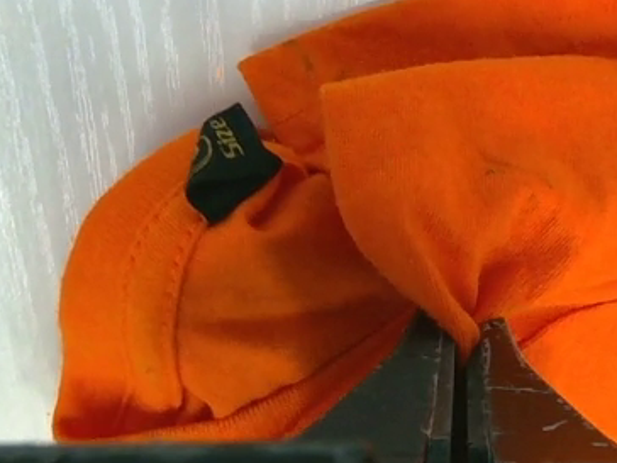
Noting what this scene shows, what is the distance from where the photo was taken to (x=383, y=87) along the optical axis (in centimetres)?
13.4

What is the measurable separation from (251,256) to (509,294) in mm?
51

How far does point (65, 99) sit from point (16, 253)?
0.105 feet

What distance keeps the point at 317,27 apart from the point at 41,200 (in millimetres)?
61

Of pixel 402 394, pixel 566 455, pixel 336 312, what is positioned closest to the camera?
pixel 566 455

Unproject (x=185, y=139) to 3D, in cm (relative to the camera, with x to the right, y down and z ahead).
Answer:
(-2.2, -1.7, 14.5)

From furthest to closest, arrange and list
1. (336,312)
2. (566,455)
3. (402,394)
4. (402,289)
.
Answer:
(336,312)
(402,289)
(402,394)
(566,455)

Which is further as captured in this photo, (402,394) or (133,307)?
(133,307)

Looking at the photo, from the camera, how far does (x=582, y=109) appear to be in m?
0.14

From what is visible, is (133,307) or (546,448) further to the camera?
(133,307)

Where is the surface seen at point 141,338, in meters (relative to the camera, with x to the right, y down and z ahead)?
(-0.031, 0.021, 0.151)

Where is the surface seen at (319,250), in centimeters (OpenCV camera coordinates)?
(0.3, 0.4, 14.6)

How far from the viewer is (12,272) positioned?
0.507 ft

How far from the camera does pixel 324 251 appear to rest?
0.15 meters

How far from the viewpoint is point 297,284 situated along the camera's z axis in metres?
0.15

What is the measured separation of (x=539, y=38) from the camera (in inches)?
5.89

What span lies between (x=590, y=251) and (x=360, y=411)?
7.6 centimetres

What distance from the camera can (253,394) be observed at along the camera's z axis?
153mm

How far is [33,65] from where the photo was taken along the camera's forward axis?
140 mm

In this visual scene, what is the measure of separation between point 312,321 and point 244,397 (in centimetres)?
2.1

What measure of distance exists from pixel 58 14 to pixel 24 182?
1.25 inches

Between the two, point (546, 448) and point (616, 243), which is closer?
point (546, 448)

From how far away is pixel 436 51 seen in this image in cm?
14.8
